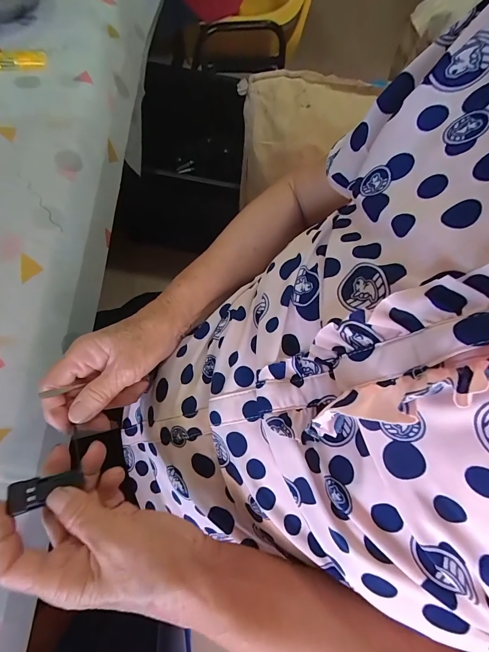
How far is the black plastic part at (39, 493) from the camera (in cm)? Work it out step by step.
Edge pixels: (6, 502), (84, 476)
True span ≈ 5.8 cm
Apparent span = √((84 - 6)² + (502 - 476)²) = 82 px
Focal length ≈ 320 px
Distance = focal length × true span / apparent span = 320 × 5.8 / 82 = 22.6 cm
